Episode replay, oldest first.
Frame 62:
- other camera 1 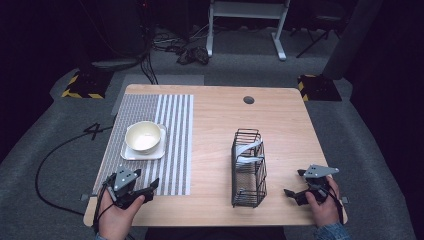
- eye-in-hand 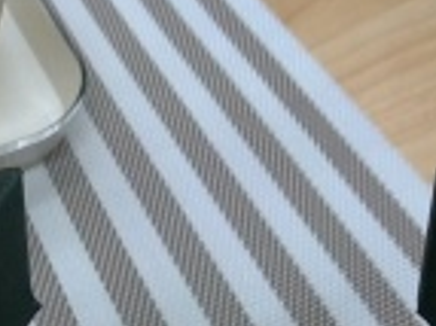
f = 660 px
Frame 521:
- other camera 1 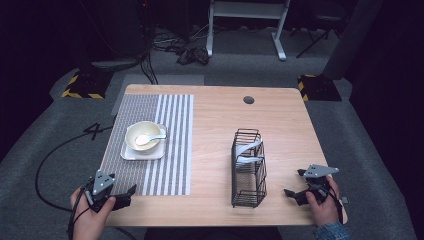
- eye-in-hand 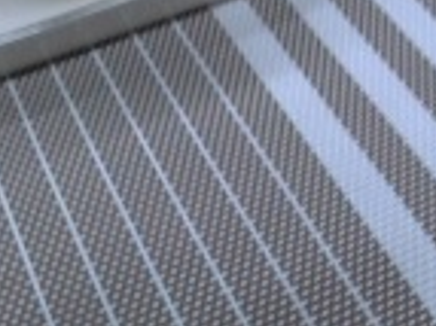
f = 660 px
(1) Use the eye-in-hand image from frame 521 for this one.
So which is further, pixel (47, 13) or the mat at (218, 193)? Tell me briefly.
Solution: That would be pixel (47, 13).
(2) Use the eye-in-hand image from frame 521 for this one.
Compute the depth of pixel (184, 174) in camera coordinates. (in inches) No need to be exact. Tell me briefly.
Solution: It's roughly 6 inches from the lens.
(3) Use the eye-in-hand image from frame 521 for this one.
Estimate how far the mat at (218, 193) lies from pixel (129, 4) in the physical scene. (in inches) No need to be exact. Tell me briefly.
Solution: It's about 2 inches.
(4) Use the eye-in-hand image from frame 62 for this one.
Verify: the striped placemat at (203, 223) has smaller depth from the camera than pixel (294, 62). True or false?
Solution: true
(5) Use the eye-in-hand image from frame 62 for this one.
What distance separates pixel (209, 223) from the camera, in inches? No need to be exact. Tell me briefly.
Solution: 8 inches or so.
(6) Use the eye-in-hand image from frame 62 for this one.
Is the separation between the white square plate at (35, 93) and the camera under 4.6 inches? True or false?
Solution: false
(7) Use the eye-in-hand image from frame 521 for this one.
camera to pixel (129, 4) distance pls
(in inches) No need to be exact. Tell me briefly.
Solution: It's roughly 7 inches from the lens.
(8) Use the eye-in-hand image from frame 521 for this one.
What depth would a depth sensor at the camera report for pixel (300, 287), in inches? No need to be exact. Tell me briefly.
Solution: Roughly 6 inches.
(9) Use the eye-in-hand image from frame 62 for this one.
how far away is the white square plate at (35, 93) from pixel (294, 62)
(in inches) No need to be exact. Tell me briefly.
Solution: They're about 4 inches apart.
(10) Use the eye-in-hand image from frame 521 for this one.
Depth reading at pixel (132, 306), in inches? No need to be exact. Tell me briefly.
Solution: 5 inches from the camera.
